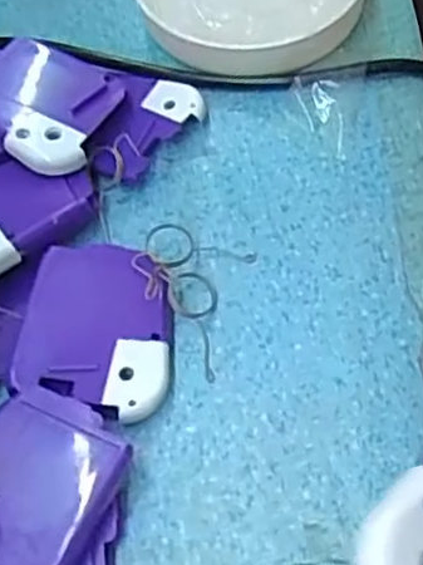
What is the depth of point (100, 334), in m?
0.273
